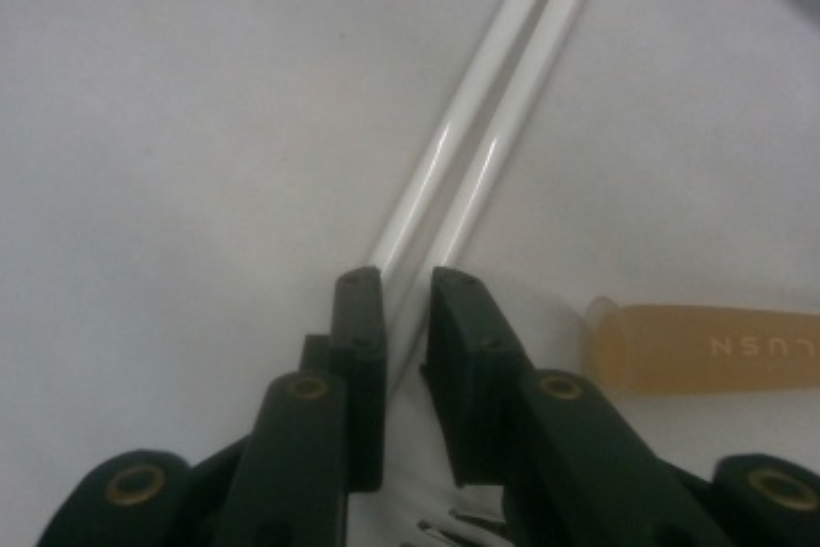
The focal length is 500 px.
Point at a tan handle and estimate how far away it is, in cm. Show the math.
Position in the image: (663, 347)
Edge pixels: (712, 390), (717, 309)
Span in pixels = √((717 - 712)² + (390 - 309)²) = 81 px
True span ≈ 1.6 cm
Depth = focal length × true span / span in pixels = 500 × 1.6 / 81 = 9.9 cm
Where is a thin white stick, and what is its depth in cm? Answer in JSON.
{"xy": [454, 233], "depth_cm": 11.5}
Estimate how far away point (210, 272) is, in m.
0.12
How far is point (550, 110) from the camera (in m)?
0.12
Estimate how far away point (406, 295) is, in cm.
10.0
